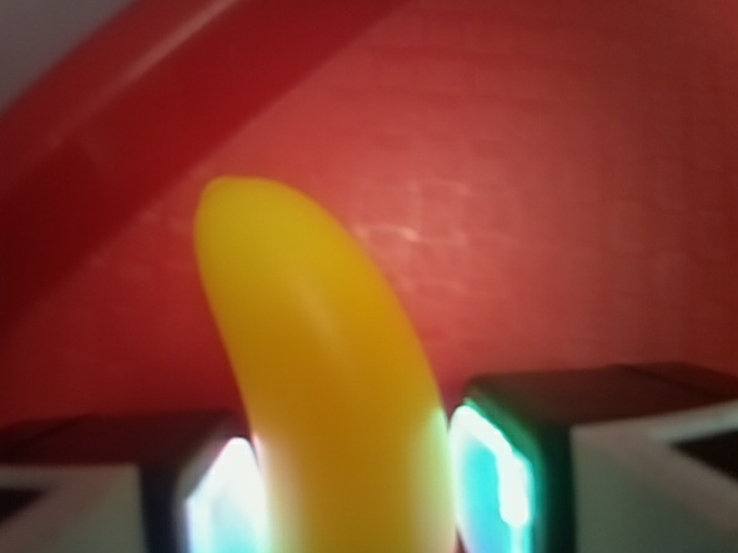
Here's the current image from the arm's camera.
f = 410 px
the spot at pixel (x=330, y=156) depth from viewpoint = 8.0 centimeters.
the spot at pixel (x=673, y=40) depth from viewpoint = 8.7 centimeters.
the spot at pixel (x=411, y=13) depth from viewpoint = 8.3 centimeters.
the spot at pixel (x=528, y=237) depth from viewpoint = 8.2 centimeters.
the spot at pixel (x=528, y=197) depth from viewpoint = 8.2 centimeters.
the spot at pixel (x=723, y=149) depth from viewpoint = 8.5 centimeters.
